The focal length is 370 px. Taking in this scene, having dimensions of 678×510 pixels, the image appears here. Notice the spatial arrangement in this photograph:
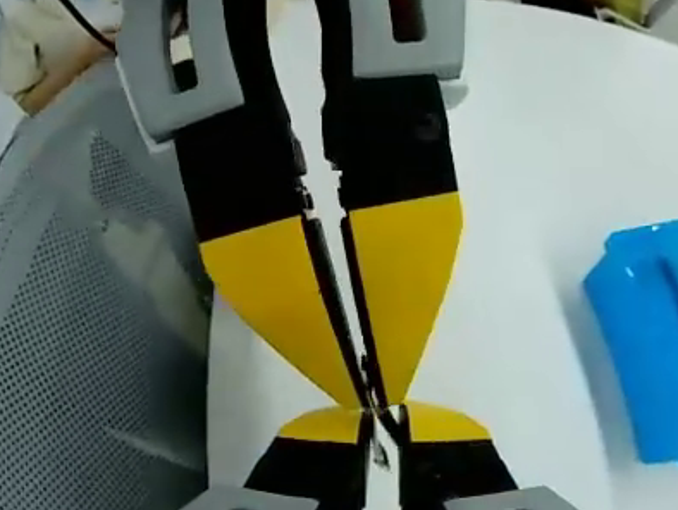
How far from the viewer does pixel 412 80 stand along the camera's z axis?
0.059 m

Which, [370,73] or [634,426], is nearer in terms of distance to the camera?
[370,73]

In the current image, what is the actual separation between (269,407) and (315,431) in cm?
13.7

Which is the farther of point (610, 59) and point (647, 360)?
point (610, 59)

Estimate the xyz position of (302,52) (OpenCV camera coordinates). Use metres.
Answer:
(-0.056, -0.267, 0.431)

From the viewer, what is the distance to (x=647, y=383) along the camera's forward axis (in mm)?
154

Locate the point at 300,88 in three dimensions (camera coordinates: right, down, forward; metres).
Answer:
(-0.047, -0.186, 0.379)

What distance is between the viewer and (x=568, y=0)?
1.310 metres

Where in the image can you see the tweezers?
(329, 286)

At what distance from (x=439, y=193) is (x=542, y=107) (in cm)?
38.7

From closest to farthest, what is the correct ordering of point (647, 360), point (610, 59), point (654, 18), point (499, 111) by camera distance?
point (647, 360) < point (499, 111) < point (610, 59) < point (654, 18)

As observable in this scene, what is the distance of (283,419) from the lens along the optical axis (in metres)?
0.202

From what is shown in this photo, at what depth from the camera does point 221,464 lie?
0.614 feet

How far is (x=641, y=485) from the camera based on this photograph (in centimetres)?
14.3

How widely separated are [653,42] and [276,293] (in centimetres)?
100.7

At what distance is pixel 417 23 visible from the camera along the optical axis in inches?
2.22

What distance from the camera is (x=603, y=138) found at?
1.033ft

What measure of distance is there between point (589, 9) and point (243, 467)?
2139 mm
